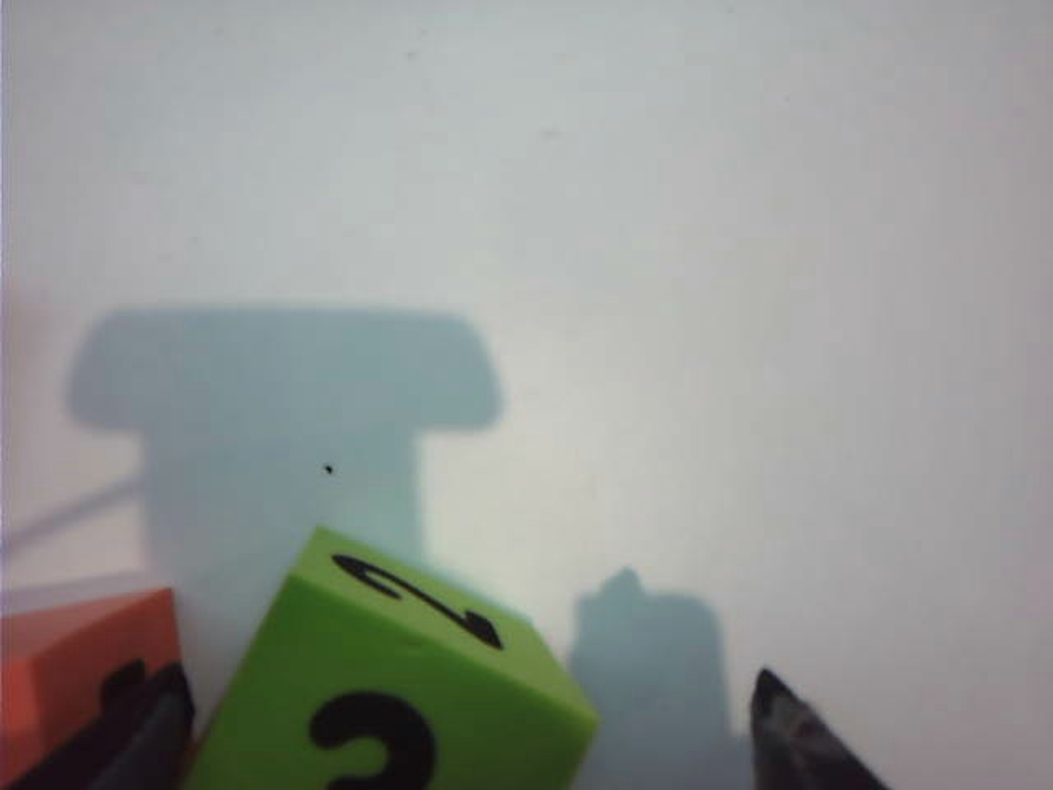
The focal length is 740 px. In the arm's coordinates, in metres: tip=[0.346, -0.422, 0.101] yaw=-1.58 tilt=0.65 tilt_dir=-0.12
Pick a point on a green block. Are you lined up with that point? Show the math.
Green block: pixel (395, 692)
Spot straight below the gripper: (467, 685)
Gap right in the image ≈ -0.009 m
Gap up in the image ≈ -0.001 m
Image right, in the arm's axes = (cos(yaw), sin(yaw)) = (cos(-1.58), sin(-1.58)) = (-0.009, -1.000)
Image up, in the arm's axes = (-sin(yaw), cos(yaw)) = (1.000, -0.009)
Move = gap right × image right + gap up × image up = -0.009 × (-0.009, -1.000) + (-0.001) × (1.000, -0.009) = (-0.001, 0.009) m
Goal = tip + move = (0.346, -0.422) + (-0.001, 0.009) = (0.345, -0.413) m
Length of the move = √((-0.001)² + 0.009²) = 0.009 m
Lined up (within 0.02 m)? 0.009 < 0.02, so yes
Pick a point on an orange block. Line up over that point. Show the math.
Orange block: pixel (83, 659)
Spot straight below the gripper: (467, 685)
Gap right in the image ≈ -0.056 m
Gap up in the image ≈ -0.001 m
Image right, in the arm's axes = (cos(yaw), sin(yaw)) = (cos(-1.58), sin(-1.58)) = (-0.009, -1.000)
Image up, in the arm's axes = (-sin(yaw), cos(yaw)) = (1.000, -0.009)
Move = gap right × image right + gap up × image up = -0.056 × (-0.009, -1.000) + (-0.001) × (1.000, -0.009) = (0.000, 0.056) m
Goal = tip + move = (0.346, -0.422) + (0.000, 0.056) = (0.346, -0.366) m
Length of the move = √(0.000² + 0.056²) = 0.056 m
Lined up already (within 0.02 m)? 0.056 ≥ 0.02, so no
